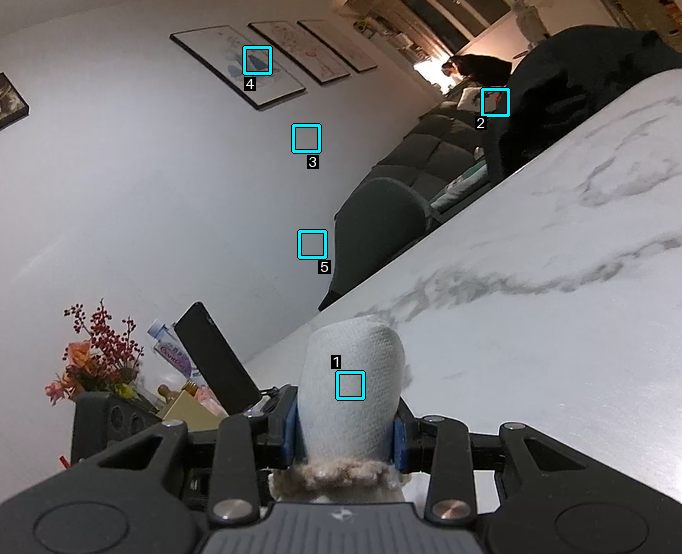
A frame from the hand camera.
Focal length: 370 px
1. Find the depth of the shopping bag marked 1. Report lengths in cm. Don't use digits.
eleven centimetres
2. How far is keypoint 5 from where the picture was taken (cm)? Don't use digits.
one hundred forty-nine centimetres
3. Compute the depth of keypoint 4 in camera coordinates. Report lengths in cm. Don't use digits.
one hundred ninety-one centimetres
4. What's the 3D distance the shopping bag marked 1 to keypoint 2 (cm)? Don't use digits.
three hundred fifty-four centimetres
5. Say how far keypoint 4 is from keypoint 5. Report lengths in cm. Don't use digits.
one hundred thirty centimetres
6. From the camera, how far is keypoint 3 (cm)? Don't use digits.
one hundred eighty-one centimetres
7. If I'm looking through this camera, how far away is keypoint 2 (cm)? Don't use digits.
two hundred ninety-one centimetres
